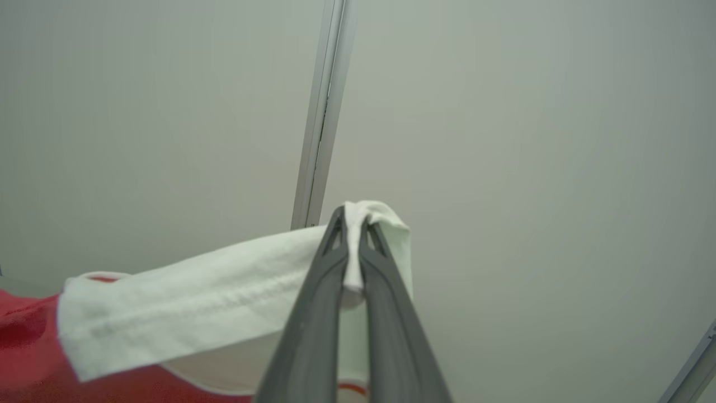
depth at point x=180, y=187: 69 centimetres.
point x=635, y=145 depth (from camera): 58 centimetres.
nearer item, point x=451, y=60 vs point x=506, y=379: Point x=451, y=60.
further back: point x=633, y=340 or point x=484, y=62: Point x=633, y=340.
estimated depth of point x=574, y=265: 64 centimetres.
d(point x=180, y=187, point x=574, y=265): 99 centimetres.
